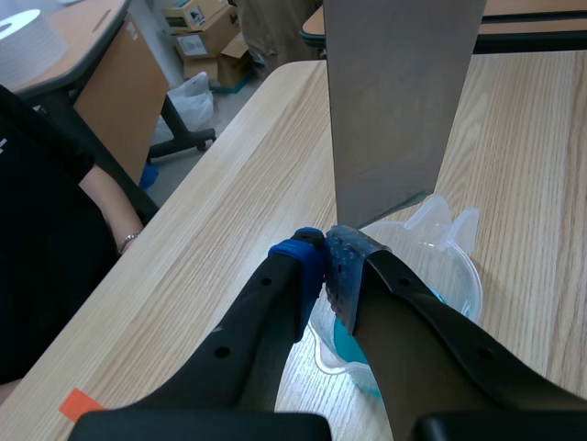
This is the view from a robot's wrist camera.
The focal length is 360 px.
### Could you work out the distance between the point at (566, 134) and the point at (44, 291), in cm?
63.7 cm

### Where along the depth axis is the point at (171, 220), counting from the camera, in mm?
417 mm

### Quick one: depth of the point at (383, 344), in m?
0.092 m

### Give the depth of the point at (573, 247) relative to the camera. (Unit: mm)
269 mm

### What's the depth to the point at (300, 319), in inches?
4.3 in

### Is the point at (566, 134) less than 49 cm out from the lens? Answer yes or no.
Yes

